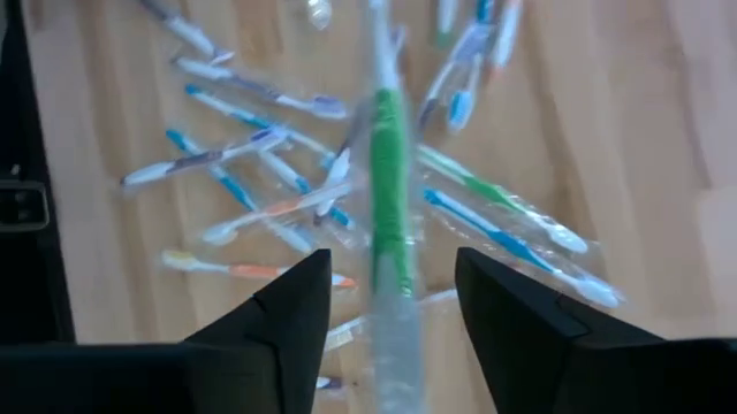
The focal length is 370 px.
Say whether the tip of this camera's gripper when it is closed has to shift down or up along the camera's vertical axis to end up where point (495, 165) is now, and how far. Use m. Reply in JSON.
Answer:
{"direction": "up", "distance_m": 0.051}

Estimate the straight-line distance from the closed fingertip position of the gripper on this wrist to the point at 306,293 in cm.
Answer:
4.0

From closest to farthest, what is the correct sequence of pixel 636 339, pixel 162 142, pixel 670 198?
pixel 636 339, pixel 670 198, pixel 162 142

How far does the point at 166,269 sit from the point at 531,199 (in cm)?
34.4

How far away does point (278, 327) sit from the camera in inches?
2.47

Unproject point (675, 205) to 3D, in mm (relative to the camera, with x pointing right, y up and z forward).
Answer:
(245, -1, 293)

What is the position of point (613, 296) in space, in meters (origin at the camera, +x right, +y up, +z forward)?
(0.192, -0.072, 0.288)

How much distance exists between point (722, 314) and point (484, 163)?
0.215m

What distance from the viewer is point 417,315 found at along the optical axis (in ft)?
1.057

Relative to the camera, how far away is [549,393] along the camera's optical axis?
6.3cm

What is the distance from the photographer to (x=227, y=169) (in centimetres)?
34.8

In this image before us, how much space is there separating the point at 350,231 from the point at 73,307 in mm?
304

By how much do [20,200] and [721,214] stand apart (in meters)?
0.609

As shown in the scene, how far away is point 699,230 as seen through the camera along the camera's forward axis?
0.290 meters

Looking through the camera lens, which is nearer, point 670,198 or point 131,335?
point 670,198

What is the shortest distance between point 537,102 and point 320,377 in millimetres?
304

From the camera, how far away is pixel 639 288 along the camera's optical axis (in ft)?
0.973

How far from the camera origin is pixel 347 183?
12.73 inches

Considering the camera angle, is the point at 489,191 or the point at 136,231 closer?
the point at 489,191

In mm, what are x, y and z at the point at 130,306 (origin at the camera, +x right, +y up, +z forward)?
(-236, -103, 371)

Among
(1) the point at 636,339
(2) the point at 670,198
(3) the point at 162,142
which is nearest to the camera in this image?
(1) the point at 636,339

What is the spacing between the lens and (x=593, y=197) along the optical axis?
0.302 meters

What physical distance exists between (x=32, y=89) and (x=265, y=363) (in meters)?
0.492

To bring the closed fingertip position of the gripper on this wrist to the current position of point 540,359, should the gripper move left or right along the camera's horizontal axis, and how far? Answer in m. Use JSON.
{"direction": "right", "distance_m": 0.020}

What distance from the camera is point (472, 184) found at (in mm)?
312

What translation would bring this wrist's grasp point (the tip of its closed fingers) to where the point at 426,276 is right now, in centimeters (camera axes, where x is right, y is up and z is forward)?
(4.1, -4.4, 21.4)
